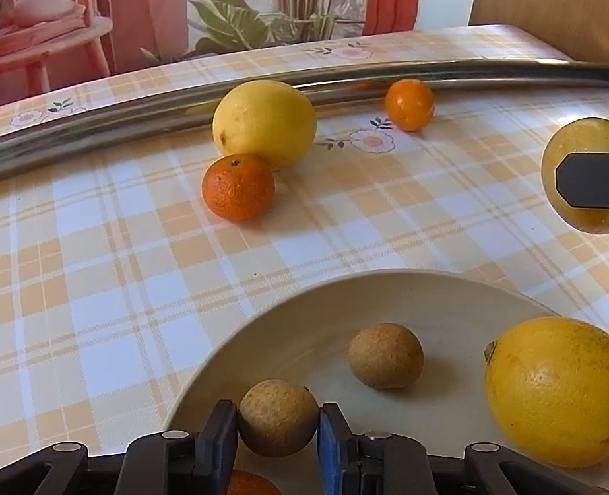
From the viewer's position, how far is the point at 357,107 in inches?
14.34

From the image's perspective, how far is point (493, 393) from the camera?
166mm

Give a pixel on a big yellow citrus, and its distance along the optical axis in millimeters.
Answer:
(561, 390), 143 millimeters

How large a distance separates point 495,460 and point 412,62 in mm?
349

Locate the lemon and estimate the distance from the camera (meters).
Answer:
[264, 123], 0.262 meters

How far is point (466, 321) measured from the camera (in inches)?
7.99

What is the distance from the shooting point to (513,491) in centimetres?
7.3

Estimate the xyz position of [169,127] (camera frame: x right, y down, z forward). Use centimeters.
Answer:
(-8.8, -8.1, 31.2)

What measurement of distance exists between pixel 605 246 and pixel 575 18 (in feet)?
1.626

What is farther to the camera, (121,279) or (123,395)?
(121,279)

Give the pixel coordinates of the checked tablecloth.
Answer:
(19, 278)

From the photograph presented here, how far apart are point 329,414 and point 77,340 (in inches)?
5.11

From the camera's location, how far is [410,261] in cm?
25.1

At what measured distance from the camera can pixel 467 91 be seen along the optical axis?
0.401 meters

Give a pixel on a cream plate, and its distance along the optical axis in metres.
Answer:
(414, 292), 0.203 metres

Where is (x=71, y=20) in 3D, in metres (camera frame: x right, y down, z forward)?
(-0.326, -0.336, 0.600)

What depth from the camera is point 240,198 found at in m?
0.246

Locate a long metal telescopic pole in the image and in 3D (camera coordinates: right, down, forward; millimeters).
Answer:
(86, 133), at (-138, -76, 289)

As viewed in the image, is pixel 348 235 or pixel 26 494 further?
pixel 348 235

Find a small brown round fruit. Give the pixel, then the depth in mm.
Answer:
(276,417), 129 mm

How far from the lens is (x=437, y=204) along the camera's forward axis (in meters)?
0.286

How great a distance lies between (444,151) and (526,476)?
0.280 m

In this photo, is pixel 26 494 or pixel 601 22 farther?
pixel 601 22
